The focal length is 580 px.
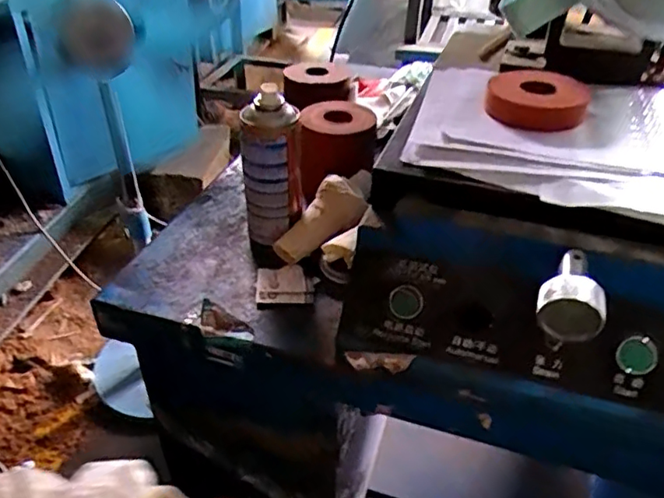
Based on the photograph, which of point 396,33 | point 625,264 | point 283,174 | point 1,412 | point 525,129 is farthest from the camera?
point 396,33

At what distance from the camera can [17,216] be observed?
4.920ft

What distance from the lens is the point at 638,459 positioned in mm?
462

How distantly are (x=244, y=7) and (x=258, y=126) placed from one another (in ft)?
5.717

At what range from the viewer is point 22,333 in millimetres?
1399

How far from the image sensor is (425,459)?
1.031 metres

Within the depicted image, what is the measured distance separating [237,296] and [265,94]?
21.2 centimetres

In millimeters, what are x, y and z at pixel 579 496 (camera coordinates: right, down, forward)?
(386, 385, 900)

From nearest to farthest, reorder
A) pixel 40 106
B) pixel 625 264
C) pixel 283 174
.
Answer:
pixel 625 264 < pixel 283 174 < pixel 40 106

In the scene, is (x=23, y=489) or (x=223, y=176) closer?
(x=23, y=489)

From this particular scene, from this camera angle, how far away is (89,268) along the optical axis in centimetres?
164.1

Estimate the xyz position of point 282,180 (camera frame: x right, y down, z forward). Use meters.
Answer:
(-0.053, -0.074, 0.621)

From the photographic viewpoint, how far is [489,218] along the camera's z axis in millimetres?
475

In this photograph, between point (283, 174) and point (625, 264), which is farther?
point (283, 174)

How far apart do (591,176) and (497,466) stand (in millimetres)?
696

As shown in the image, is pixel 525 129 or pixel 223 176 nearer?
pixel 525 129

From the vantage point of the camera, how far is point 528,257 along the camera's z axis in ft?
1.528

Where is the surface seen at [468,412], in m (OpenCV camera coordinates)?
(0.120, 0.144, 0.510)

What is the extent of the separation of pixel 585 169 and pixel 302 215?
0.301 meters

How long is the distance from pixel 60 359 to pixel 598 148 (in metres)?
1.299

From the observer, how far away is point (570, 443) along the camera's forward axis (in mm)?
481

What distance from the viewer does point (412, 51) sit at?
1774mm

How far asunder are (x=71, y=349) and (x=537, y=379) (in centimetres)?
129.0
